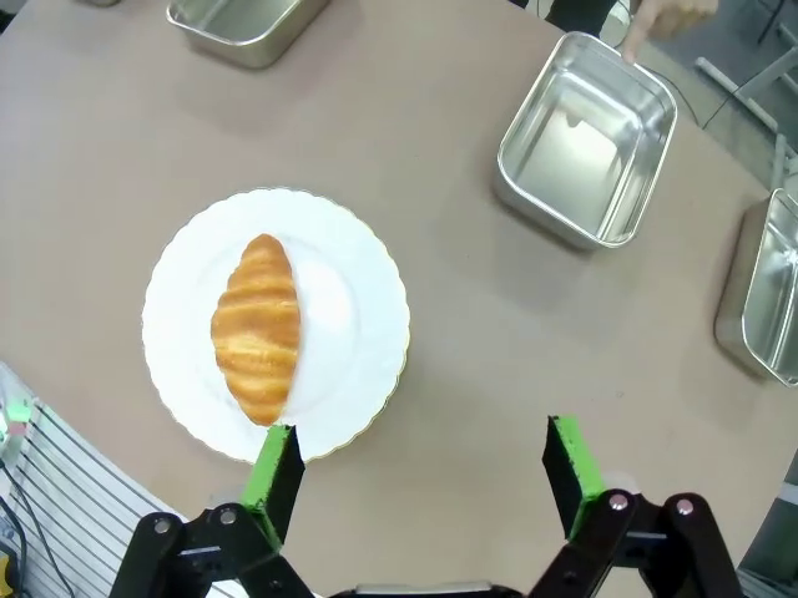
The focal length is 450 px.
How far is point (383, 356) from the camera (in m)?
0.35
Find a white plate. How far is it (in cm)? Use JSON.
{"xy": [360, 374], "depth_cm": 34.9}
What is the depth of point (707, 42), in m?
1.38
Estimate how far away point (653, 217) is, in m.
0.38
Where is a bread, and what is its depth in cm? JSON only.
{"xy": [257, 328], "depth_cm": 31.2}
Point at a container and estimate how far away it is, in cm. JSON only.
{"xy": [586, 156], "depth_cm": 37.8}
